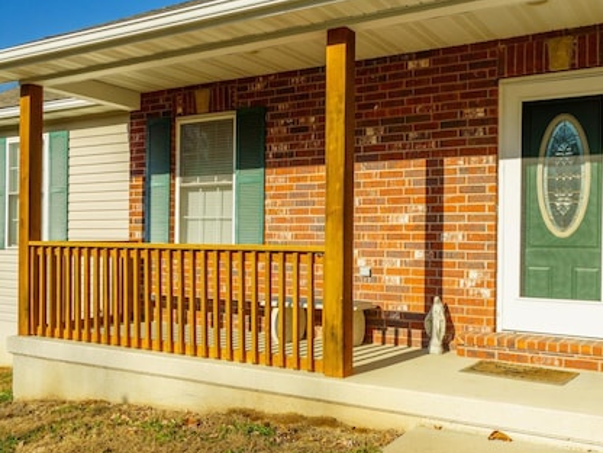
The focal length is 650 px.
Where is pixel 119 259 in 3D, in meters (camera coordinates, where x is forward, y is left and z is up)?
(5.60, 1.54, -0.28)

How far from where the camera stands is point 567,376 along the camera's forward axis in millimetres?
4198

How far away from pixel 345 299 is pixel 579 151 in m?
2.02

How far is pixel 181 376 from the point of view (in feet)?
16.2

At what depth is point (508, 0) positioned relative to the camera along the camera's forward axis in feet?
12.7

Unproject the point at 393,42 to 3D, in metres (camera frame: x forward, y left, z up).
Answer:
(5.12, -0.72, 1.44)

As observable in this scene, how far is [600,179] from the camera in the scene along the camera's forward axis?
4519 millimetres

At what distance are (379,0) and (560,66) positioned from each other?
1.52 metres

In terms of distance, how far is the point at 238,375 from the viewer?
4623mm

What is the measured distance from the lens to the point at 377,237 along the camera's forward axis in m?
5.56

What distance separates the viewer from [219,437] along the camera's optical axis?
428cm

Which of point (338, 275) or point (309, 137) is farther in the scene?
point (309, 137)

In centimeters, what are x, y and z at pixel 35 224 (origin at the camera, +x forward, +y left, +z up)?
(611, 245, 2)

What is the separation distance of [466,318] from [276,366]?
5.09 feet

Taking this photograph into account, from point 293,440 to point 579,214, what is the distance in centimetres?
254

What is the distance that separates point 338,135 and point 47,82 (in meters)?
3.23

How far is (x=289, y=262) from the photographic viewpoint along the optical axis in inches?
239

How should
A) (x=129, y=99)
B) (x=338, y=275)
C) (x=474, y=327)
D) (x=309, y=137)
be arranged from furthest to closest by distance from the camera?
(x=129, y=99), (x=309, y=137), (x=474, y=327), (x=338, y=275)

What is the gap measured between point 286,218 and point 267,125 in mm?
912

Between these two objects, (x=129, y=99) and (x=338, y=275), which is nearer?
(x=338, y=275)

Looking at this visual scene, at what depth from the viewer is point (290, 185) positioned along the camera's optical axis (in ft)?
20.0

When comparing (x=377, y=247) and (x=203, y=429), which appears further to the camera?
(x=377, y=247)

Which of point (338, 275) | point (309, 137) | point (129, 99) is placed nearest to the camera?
point (338, 275)
